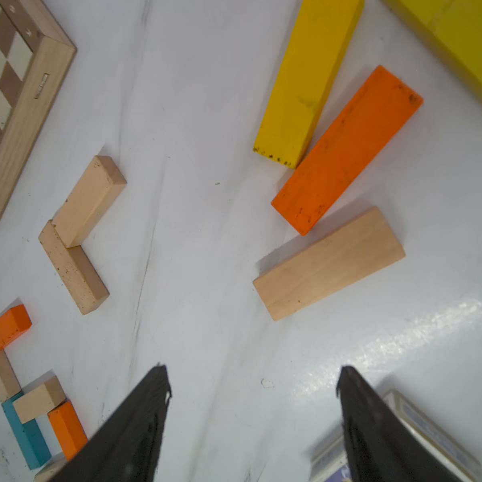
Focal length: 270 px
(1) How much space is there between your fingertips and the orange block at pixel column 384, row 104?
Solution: 14cm
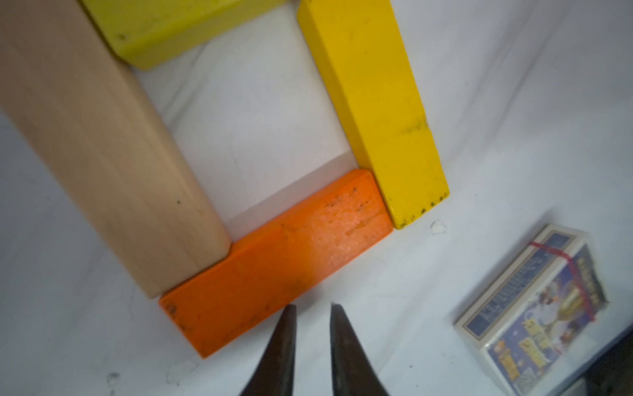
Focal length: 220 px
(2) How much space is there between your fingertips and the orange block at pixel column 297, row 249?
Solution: 3cm
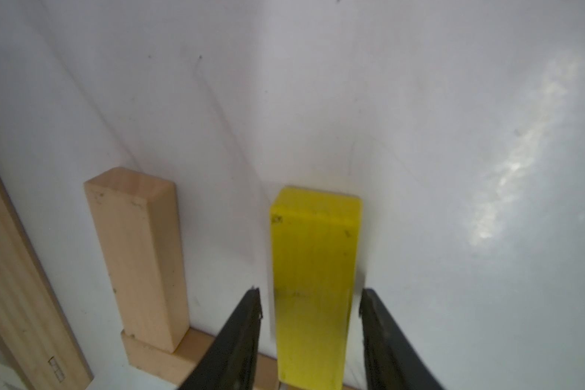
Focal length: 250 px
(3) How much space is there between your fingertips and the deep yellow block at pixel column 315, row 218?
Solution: 4cm
